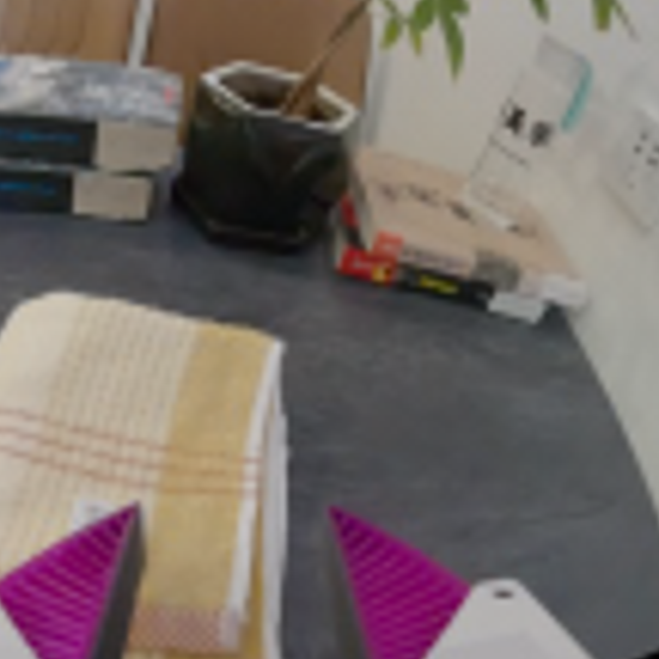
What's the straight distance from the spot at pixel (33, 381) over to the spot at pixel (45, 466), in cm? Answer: 4.3
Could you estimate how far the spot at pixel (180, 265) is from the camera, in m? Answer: 0.382
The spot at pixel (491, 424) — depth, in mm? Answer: 374
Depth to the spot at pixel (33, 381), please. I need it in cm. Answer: 22.1
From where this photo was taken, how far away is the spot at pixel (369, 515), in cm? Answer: 29.0
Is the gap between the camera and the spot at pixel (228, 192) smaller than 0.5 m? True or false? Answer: True.
